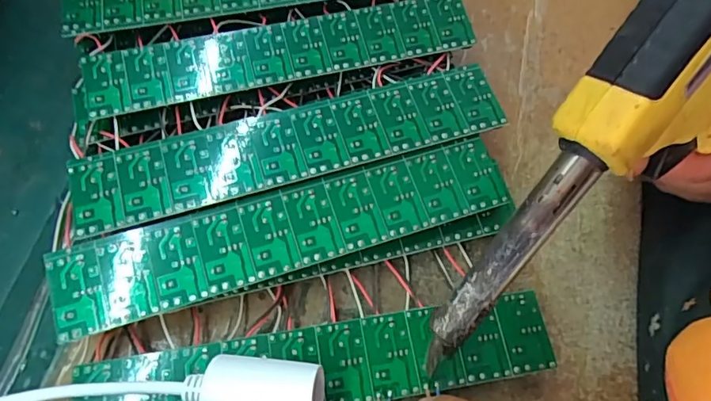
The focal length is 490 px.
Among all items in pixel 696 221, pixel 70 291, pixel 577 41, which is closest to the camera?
pixel 70 291

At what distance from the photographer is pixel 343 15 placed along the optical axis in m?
0.267

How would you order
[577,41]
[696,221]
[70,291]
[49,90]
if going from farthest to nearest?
[577,41]
[49,90]
[696,221]
[70,291]

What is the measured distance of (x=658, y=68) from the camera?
0.160 m

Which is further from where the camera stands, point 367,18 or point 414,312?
point 367,18

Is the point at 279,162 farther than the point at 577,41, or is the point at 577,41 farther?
the point at 577,41

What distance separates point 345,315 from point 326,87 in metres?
0.122

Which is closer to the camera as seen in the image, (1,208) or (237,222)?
(237,222)

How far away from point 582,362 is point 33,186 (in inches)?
11.29

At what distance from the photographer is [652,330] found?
0.218 m

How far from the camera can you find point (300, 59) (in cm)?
25.8

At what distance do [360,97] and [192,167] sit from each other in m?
0.088

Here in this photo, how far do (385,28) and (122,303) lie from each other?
18.8 cm

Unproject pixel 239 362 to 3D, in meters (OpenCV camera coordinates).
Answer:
(-0.045, 0.063, 0.193)

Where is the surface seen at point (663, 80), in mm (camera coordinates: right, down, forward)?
(99, -39, 159)

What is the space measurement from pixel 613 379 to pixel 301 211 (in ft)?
0.543

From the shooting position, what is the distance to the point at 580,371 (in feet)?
0.760

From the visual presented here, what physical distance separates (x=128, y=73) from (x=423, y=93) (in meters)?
0.148

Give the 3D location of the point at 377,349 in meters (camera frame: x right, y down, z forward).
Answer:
(0.010, 0.065, 0.216)

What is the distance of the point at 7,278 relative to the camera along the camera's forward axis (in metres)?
0.236

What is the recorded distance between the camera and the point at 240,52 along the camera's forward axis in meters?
0.256

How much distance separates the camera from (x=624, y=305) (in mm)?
245

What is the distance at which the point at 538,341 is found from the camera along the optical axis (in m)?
0.220
